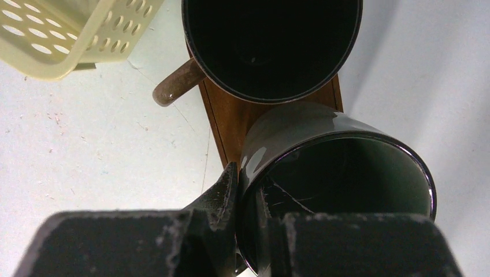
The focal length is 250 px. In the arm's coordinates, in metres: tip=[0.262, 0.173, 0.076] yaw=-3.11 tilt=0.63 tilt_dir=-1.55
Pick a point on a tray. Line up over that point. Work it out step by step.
Tray: pixel (230, 124)
Going straight down, the gripper lands at: (246, 147)
Gap right in the image ~ -0.011 m
Gap up in the image ~ 0.017 m
Image right, in the arm's axes = (cos(yaw), sin(yaw)) = (cos(-3.11), sin(-3.11)) = (-1.000, -0.032)
Image up, in the arm's axes = (-sin(yaw), cos(yaw)) = (0.032, -1.000)
Move = gap right * image right + gap up * image up = -0.011 * (-1.000, -0.032) + 0.017 * (0.032, -1.000) = (0.012, -0.017) m
New position = tip + move = (0.262, 0.173) + (0.012, -0.017) = (0.274, 0.156) m
Length of the move = sqrt(0.012**2 + (-0.017)**2) = 0.021 m
Lined up to begin with (within 0.02 m)? 0.021 >= 0.02, so no
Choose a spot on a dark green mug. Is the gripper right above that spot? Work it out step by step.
Dark green mug: pixel (346, 167)
Going straight down, the gripper lands at: (246, 147)
Gap right in the image ~ 0.073 m
Gap up in the image ~ -0.010 m
Image right, in the arm's axes = (cos(yaw), sin(yaw)) = (cos(-3.11), sin(-3.11)) = (-1.000, -0.032)
Image up, in the arm's axes = (-sin(yaw), cos(yaw)) = (0.032, -1.000)
Move = gap right * image right + gap up * image up = 0.073 * (-1.000, -0.032) + (-0.010) * (0.032, -1.000) = (-0.073, 0.008) m
New position = tip + move = (0.262, 0.173) + (-0.073, 0.008) = (0.189, 0.181) m
Length of the move = sqrt((-0.073)**2 + 0.008**2) = 0.073 m
Lined up (within 0.02 m)? 0.073 >= 0.02, so no
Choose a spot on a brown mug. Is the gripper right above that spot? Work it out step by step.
Brown mug: pixel (271, 46)
Going straight down, the gripper lands at: (246, 147)
Gap right in the image ~ 0.018 m
Gap up in the image ~ 0.073 m
Image right, in the arm's axes = (cos(yaw), sin(yaw)) = (cos(-3.11), sin(-3.11)) = (-1.000, -0.032)
Image up, in the arm's axes = (-sin(yaw), cos(yaw)) = (0.032, -1.000)
Move = gap right * image right + gap up * image up = 0.018 * (-1.000, -0.032) + 0.073 * (0.032, -1.000) = (-0.016, -0.074) m
New position = tip + move = (0.262, 0.173) + (-0.016, -0.074) = (0.246, 0.099) m
Length of the move = sqrt((-0.016)**2 + (-0.074)**2) = 0.076 m
Lined up (within 0.02 m)? 0.076 >= 0.02, so no
